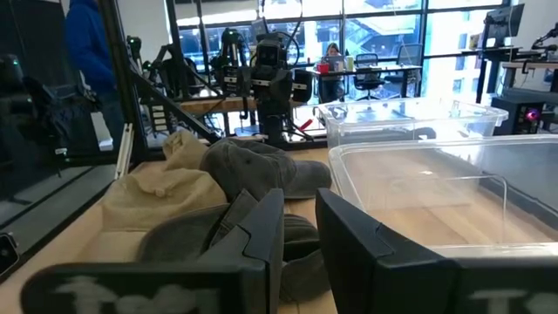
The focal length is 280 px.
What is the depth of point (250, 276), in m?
0.04
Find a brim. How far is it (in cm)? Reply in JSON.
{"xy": [312, 177], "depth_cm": 51.2}
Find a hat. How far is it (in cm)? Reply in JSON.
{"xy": [247, 165], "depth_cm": 45.8}
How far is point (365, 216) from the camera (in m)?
0.08
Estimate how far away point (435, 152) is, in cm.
40.9
